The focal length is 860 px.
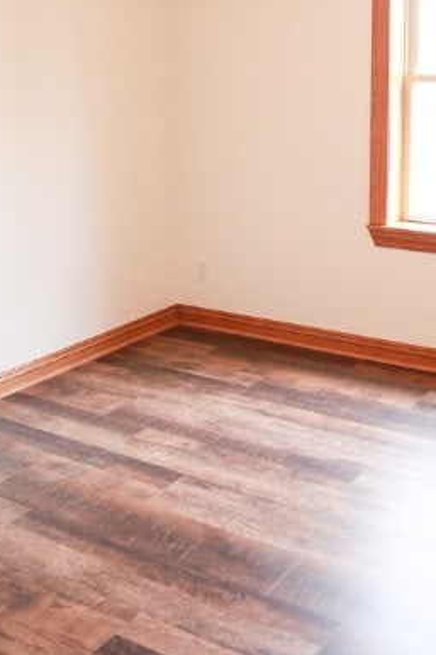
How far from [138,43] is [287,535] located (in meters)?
2.90

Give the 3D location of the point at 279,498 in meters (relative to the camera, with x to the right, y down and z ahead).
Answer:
(0.23, 0.62, 3.27)

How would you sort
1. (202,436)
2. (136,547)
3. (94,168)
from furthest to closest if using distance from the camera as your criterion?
(94,168) → (202,436) → (136,547)

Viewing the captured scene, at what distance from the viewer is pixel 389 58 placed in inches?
162

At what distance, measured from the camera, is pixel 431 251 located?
4.28 meters

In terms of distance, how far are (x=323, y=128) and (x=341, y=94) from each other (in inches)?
8.3

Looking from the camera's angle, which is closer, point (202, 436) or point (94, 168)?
point (202, 436)

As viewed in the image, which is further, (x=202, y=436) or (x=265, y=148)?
(x=265, y=148)

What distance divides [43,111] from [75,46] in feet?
1.31

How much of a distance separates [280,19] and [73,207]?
4.86 ft

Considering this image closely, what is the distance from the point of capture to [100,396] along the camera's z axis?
424cm

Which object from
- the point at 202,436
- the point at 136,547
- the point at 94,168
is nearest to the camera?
the point at 136,547

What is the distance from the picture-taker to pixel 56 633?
260cm

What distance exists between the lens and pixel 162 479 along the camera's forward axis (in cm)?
344

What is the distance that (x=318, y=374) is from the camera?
444cm

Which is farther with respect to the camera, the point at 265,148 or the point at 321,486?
the point at 265,148

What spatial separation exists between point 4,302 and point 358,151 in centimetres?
193

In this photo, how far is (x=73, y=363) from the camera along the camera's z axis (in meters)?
4.62

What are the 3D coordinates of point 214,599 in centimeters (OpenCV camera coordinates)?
(-1, 81, 271)

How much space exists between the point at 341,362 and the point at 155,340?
1.11 m

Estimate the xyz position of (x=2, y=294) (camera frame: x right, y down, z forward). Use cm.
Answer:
(-103, -17, 421)

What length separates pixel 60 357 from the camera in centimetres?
456

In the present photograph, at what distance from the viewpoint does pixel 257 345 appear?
16.1 feet
